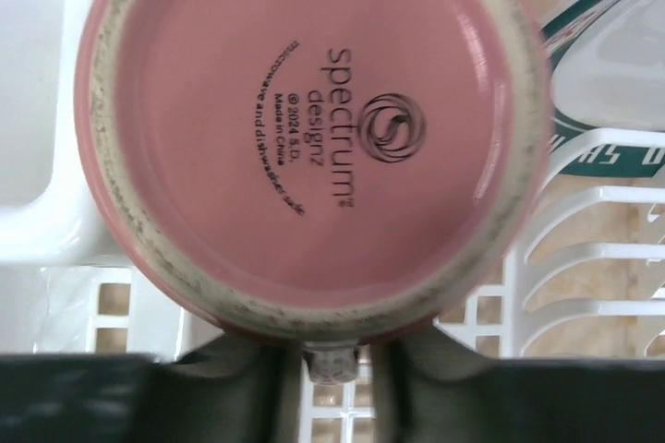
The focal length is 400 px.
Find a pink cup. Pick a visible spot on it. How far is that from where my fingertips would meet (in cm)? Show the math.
Where the fingertips would meet: pixel (336, 279), depth ≈ 14.9 cm
Pink cup: pixel (313, 133), depth ≈ 8.2 cm
Ahead = object depth - fingertip depth = 8.2 - 14.9 = -6.7 cm
Right of the fingertips ≈ -0.3 cm
Down from the fingertips ≈ -3.9 cm
Distance = sqrt(ahead^2 + right^2 + down^2) = sqrt((-6.7)^2 + (-0.3)^2 + (-3.9)^2) = 7.8 cm
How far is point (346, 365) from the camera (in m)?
0.093
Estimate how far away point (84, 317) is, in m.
0.183
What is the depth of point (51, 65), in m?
0.186
